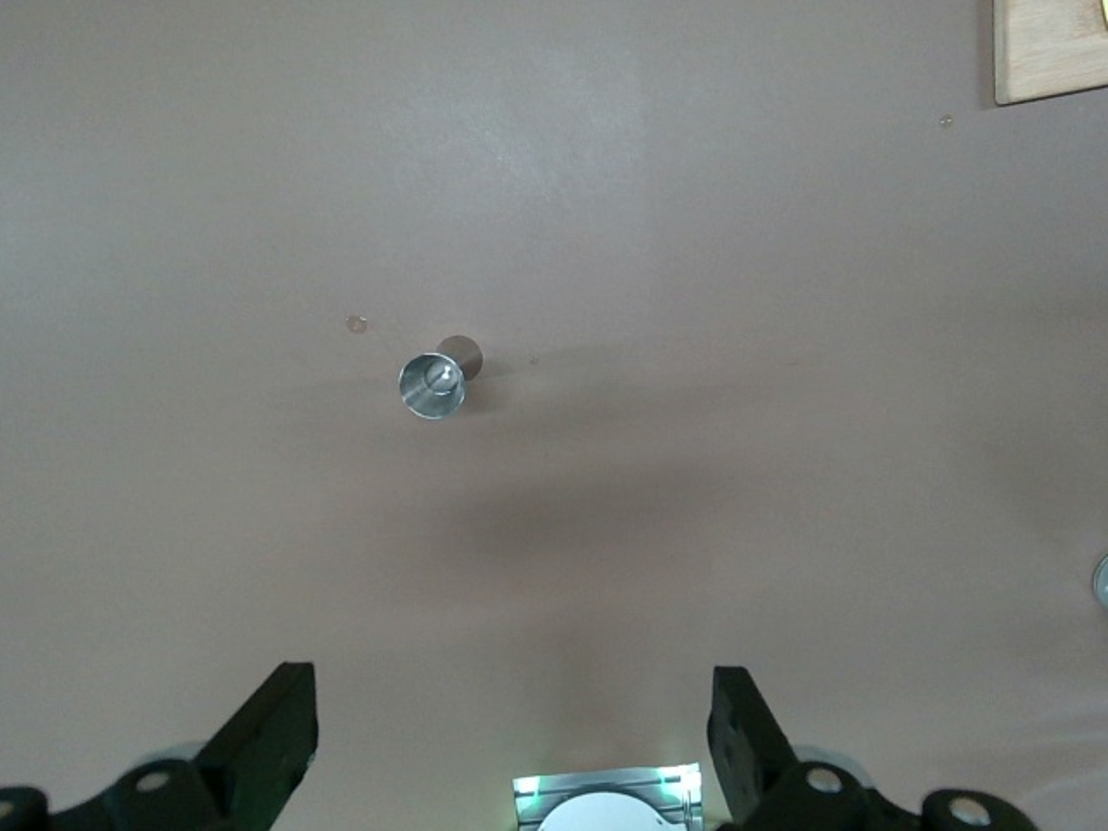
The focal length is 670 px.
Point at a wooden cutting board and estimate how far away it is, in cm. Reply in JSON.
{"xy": [1051, 42], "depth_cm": 49.9}
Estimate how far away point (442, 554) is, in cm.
63.6
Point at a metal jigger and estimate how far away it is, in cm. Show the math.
Pixel: (437, 376)
Opposite edges: (421, 355), (464, 398)
Size in the image = √((464 - 421)² + (398 - 355)²) = 61 px
Physical size ≈ 4.3 cm
Depth = focal length × physical size / size in the image = 670 × 4.3 / 61 = 47.2 cm
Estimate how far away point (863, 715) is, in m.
0.676
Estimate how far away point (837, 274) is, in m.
0.564
